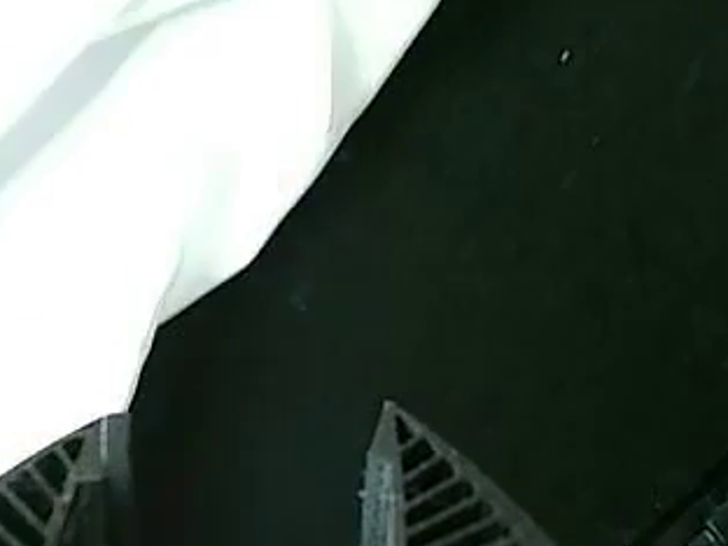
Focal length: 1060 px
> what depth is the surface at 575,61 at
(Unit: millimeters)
242 mm
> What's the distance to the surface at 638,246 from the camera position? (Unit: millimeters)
255 mm
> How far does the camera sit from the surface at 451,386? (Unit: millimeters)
259 mm
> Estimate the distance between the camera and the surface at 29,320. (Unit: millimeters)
243 mm
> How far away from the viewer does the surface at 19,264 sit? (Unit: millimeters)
239 mm
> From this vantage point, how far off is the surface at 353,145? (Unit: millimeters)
240 mm
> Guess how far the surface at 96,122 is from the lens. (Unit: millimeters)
232 mm
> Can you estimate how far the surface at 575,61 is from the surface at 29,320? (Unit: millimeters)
137 mm
